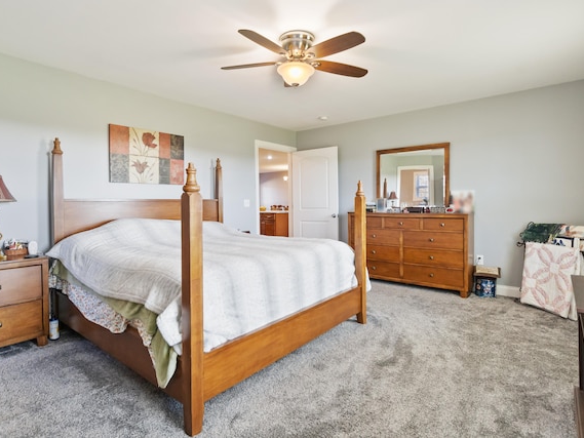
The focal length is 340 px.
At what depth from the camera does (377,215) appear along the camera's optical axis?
14.4 ft

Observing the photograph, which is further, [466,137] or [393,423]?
[466,137]

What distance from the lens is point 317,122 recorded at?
201 inches

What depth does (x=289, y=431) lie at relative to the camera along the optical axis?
1.60 meters

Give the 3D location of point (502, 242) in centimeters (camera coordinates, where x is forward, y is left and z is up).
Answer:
(398, -243, -27)

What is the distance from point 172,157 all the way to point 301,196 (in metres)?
2.26

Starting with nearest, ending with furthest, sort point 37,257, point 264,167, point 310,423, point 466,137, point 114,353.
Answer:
point 310,423, point 114,353, point 37,257, point 466,137, point 264,167

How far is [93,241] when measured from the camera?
2.61 meters

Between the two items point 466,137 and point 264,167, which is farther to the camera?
point 264,167

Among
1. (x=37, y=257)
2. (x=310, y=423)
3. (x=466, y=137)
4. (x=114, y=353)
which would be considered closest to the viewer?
(x=310, y=423)

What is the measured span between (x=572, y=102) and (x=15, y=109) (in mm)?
5231

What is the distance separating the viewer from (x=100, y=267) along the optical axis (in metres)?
2.22

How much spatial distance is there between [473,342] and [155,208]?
3208 mm

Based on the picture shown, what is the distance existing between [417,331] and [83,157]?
3.39 metres

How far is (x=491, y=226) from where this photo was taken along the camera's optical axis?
4037mm

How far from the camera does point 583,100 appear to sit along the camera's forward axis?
11.4 ft

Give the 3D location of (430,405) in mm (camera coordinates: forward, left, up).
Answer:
(1810, -734, -992)

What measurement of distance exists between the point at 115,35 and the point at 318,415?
9.21 feet

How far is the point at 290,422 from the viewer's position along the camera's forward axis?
1668mm

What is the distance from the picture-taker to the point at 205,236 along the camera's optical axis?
131 inches

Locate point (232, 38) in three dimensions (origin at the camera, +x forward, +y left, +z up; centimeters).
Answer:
(247, 44, 133)

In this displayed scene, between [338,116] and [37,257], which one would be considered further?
[338,116]

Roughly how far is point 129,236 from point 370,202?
326cm
